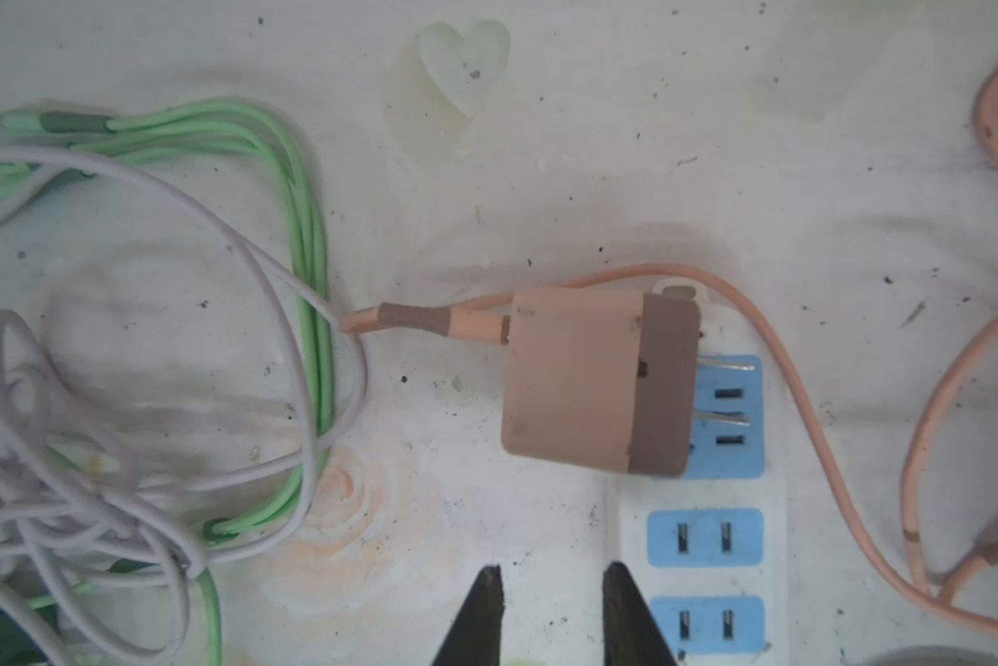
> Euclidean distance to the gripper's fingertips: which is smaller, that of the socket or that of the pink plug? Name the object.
The pink plug
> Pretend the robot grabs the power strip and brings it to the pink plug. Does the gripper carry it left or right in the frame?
Left
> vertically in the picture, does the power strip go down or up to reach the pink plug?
Up
